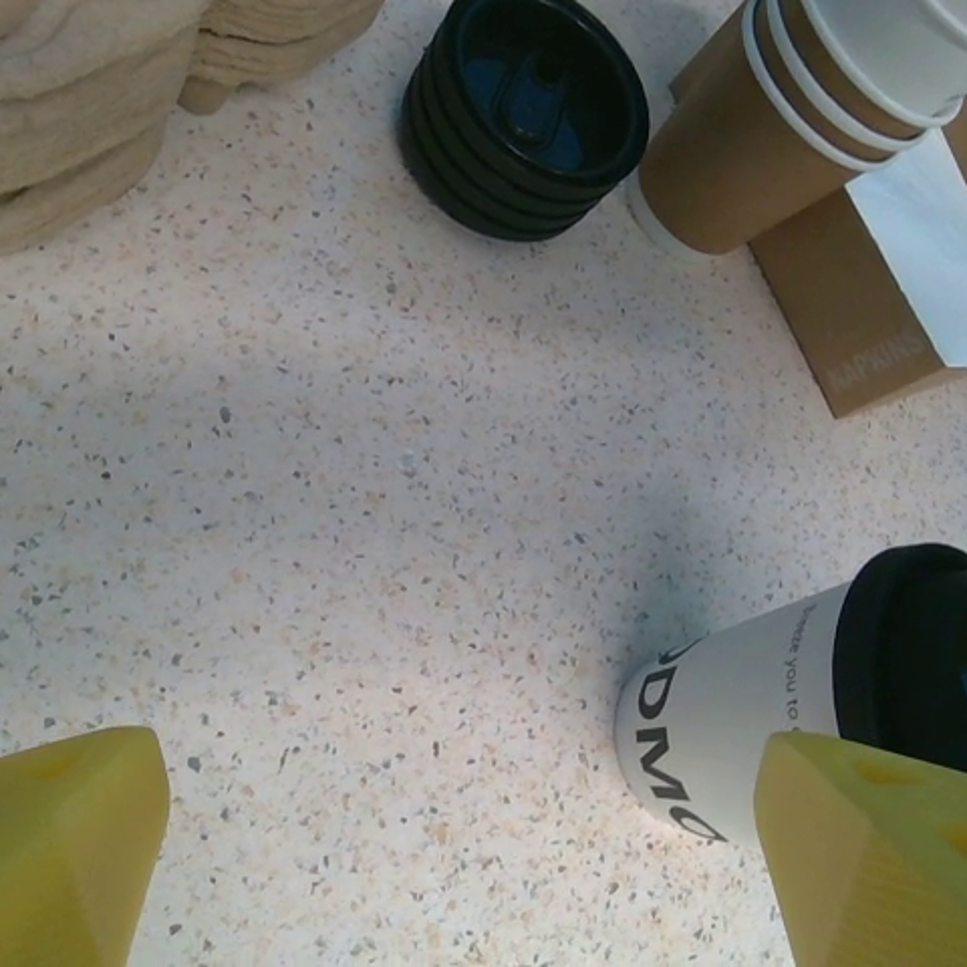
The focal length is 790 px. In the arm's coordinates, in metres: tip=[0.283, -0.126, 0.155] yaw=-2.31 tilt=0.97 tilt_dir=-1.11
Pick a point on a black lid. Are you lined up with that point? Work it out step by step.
Black lid: at (961, 669)
Going straight down, the gripper lands at: (214, 793)
Gap right in the picture ≈ 0.135 m
Gap up in the picture ≈ 0.026 m
Picture right, in the arm's axes = (cos(yaw), sin(yaw)) = (cos(-2.31), sin(-2.31)) = (-0.674, -0.739)
Picture up, in the arm's axes = (-sin(yaw), cos(yaw)) = (0.739, -0.674)
Move = gap right · picture right + gap up · picture up = 0.135 · (-0.674, -0.739) + 0.026 · (0.739, -0.674) = (-0.072, -0.117) m
Target = tip + move = (0.283, -0.126) + (-0.072, -0.117) = (0.211, -0.243) m
Distance to move = √((-0.072)² + (-0.117)²) = 0.137 m
Lined up (within 0.02 m)? 0.137 ≥ 0.02, so no
